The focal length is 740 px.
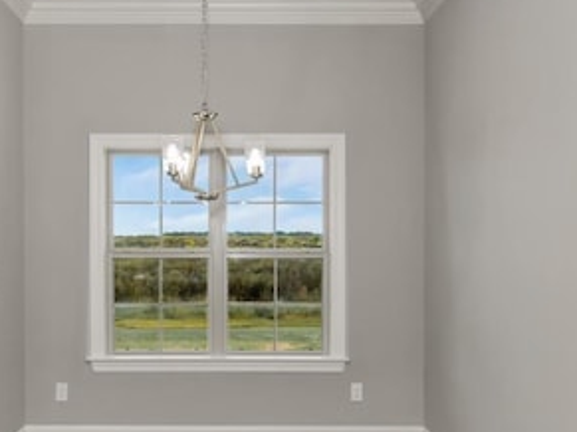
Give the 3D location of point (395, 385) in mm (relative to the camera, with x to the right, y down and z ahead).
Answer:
(733, 1173, 5094)

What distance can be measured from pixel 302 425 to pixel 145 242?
1.67 meters

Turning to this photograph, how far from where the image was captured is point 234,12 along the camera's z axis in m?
5.07

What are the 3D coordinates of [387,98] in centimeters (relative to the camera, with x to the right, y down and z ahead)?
(67, -80, 519)

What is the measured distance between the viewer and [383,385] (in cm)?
508

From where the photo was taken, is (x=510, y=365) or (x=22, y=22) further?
(x=22, y=22)

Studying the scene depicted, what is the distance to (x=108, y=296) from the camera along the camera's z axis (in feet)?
16.6

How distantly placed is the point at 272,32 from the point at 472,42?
4.87 feet

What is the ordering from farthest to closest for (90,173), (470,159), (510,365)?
(90,173)
(470,159)
(510,365)

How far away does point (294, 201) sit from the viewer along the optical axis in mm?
5231

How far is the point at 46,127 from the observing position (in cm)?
501

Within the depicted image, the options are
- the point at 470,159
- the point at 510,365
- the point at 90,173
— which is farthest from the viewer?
the point at 90,173

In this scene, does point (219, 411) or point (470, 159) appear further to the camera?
point (219, 411)

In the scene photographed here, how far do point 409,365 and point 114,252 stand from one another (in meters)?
2.19

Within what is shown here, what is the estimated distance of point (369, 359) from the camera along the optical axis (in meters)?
5.09

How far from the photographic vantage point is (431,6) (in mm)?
4942

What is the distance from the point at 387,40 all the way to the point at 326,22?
438mm

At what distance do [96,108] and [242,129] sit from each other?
101 centimetres

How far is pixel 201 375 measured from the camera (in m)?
5.02

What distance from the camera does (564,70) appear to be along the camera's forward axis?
121 inches

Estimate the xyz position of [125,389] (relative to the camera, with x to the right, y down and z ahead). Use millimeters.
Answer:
(-1121, 1195, 4970)

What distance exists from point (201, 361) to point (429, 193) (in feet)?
6.32
